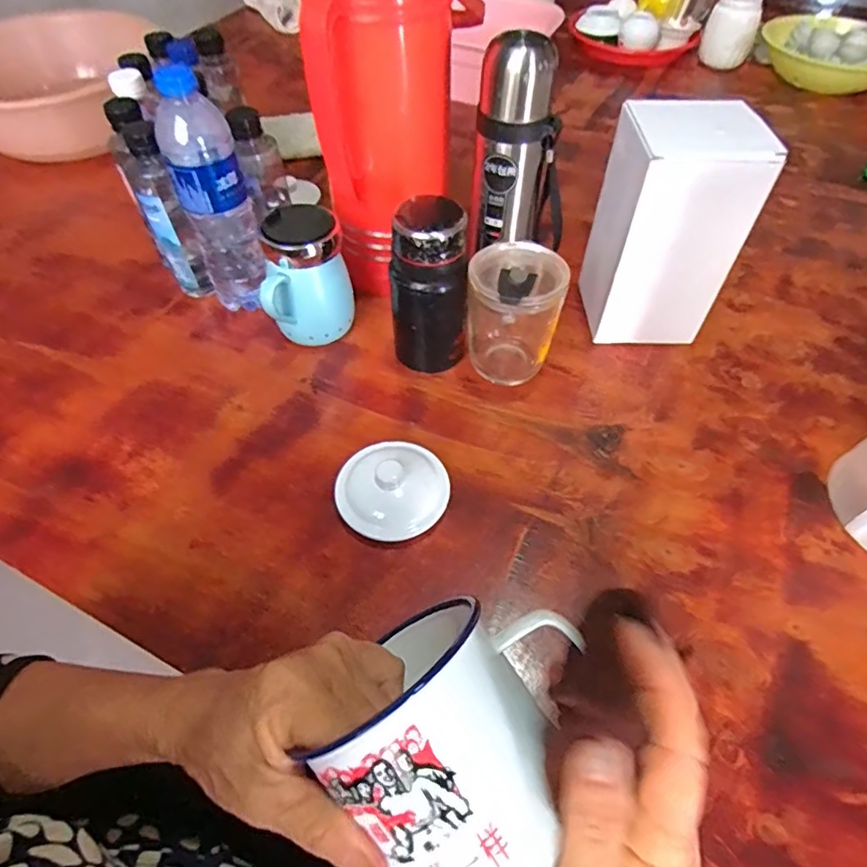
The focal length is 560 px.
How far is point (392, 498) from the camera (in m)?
0.446
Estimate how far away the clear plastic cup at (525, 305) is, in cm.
52.7
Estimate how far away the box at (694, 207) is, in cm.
53.4
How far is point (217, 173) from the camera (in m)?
0.518
